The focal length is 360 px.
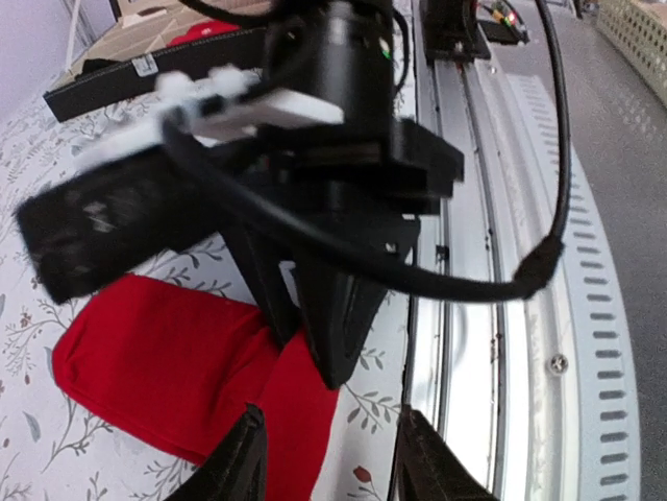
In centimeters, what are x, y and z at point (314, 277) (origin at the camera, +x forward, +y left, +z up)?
(11.8, 0.5, -1.0)

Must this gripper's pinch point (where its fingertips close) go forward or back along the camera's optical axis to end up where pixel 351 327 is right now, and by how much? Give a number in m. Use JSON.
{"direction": "forward", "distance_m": 0.053}

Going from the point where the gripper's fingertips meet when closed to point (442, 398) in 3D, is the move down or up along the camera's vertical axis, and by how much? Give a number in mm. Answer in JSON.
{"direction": "down", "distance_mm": 19}

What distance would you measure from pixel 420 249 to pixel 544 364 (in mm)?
93

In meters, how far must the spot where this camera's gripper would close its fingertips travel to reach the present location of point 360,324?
0.058

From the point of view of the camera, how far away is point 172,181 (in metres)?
0.069

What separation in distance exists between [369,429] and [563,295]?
125mm

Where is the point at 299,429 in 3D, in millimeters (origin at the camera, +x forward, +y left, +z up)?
(124, 12, -70)

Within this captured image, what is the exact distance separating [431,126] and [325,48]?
166mm

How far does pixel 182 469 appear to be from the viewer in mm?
139

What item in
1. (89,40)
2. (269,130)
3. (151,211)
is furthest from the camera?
(89,40)

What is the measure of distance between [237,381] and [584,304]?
0.611ft

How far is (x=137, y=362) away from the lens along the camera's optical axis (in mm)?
166

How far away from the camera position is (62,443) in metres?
0.145

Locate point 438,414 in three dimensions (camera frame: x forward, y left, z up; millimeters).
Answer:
(145, -49, -77)

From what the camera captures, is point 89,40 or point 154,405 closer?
point 154,405

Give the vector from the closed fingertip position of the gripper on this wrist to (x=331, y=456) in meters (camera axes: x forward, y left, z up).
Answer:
(0.046, 0.000, -0.042)

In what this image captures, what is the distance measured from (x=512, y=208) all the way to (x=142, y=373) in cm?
23.6

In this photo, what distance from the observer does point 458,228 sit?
0.202 metres

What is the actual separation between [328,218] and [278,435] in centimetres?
8.0

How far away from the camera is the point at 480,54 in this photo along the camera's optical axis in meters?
0.309

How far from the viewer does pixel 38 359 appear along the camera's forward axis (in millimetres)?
177

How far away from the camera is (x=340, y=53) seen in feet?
0.370

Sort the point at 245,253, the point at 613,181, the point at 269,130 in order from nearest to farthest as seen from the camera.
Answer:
the point at 269,130 < the point at 245,253 < the point at 613,181

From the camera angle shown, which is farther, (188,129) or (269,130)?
(269,130)

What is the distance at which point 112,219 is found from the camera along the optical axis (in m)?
0.060
